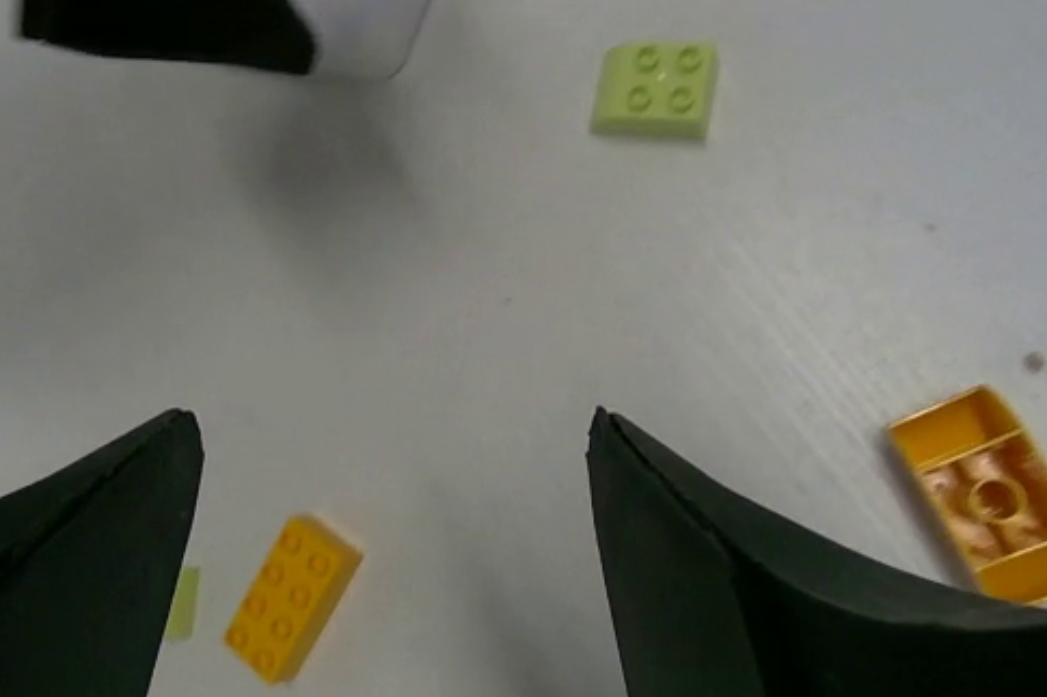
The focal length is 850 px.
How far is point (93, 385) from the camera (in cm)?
44.7
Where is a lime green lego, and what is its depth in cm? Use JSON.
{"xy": [657, 87], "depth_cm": 32.6}
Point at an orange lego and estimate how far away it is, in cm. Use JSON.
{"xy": [288, 605], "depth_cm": 35.4}
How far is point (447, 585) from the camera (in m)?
0.35
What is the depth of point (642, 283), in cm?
33.5
